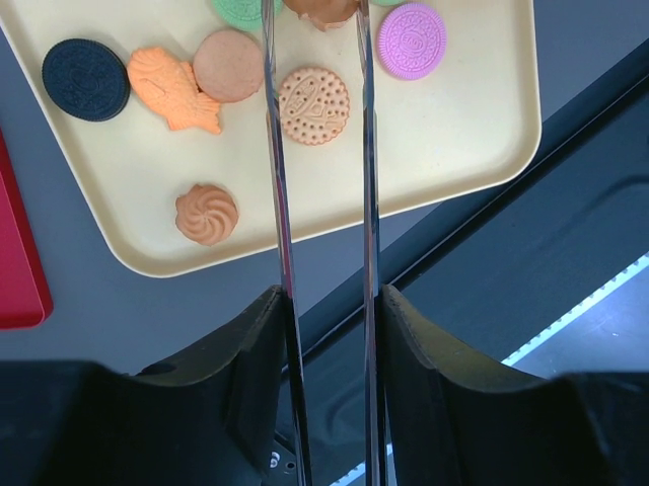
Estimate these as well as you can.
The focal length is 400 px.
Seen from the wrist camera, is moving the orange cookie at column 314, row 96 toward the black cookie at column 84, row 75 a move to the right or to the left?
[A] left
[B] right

A

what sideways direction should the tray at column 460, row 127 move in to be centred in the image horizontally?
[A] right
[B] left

B

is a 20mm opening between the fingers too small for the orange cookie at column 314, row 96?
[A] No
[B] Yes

B

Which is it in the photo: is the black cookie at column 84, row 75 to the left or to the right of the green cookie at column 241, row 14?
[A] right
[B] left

B

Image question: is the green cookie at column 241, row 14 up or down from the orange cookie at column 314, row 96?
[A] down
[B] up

B

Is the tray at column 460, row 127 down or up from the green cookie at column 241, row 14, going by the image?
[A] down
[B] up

A

